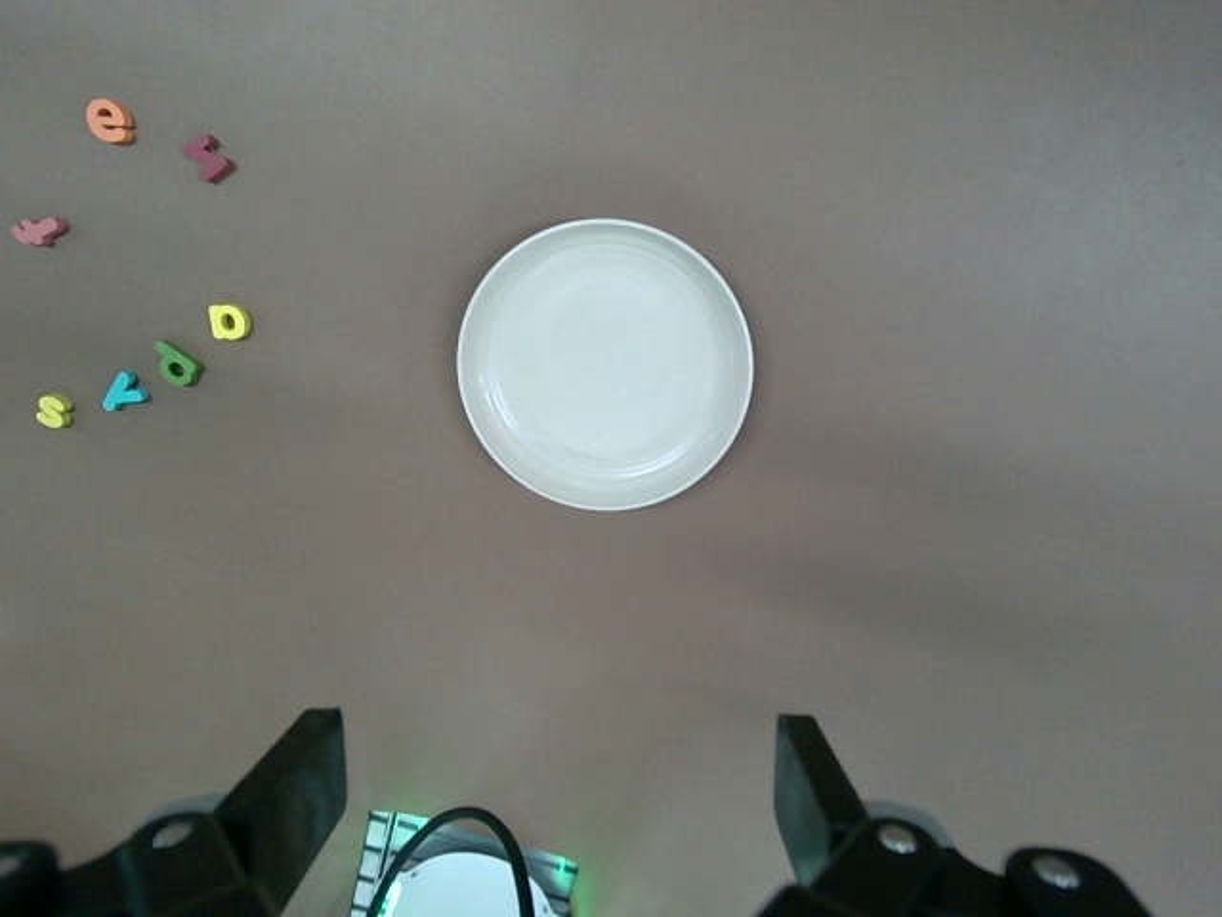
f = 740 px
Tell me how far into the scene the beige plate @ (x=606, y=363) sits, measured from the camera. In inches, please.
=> The beige plate @ (x=606, y=363) sits about 20.2 inches away.
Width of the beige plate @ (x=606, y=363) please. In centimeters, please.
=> The beige plate @ (x=606, y=363): about 19.9 centimeters.
